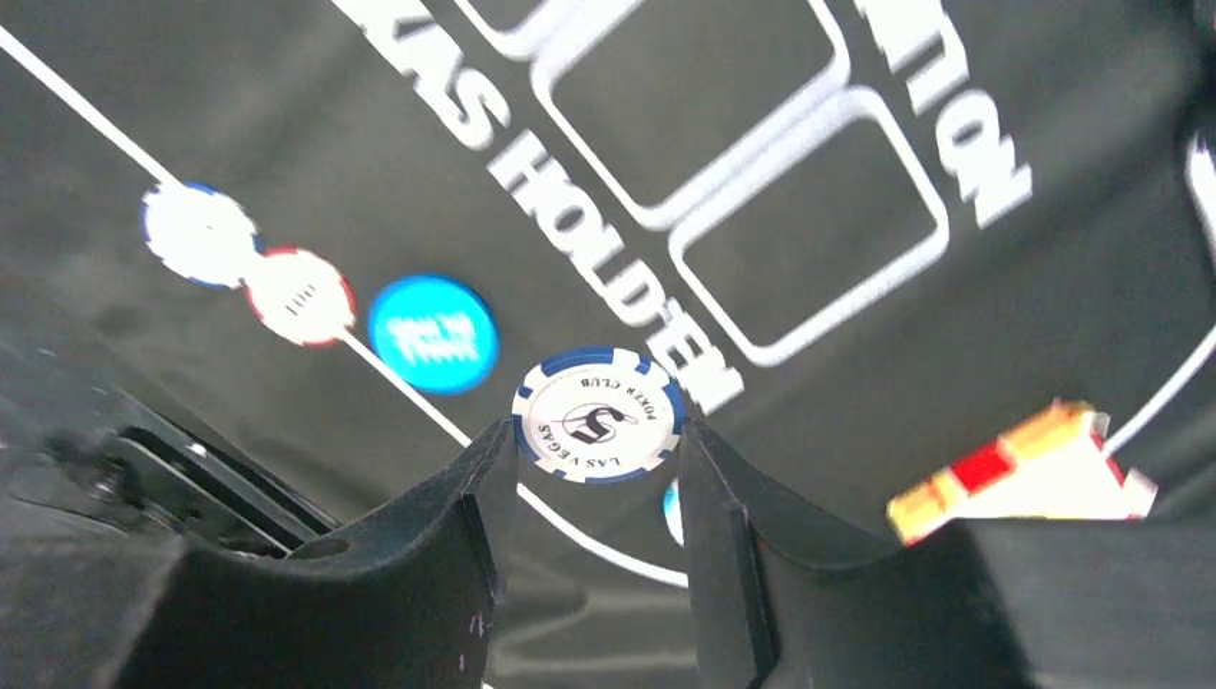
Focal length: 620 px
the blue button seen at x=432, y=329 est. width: 5.4 cm
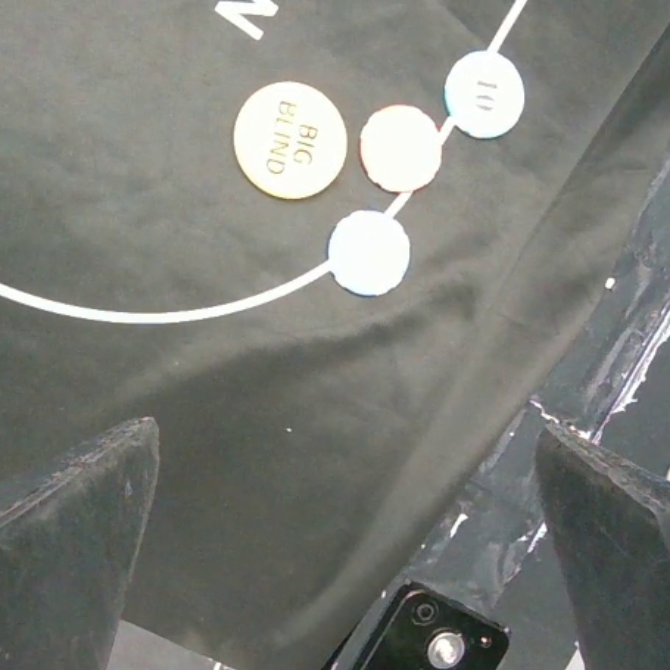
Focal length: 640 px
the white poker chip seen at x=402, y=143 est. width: 3.9 cm
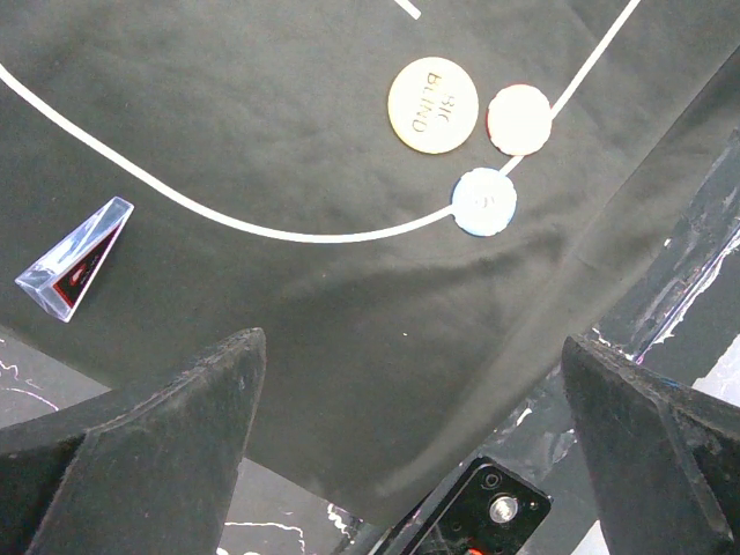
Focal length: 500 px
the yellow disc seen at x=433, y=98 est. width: 5.0 cm
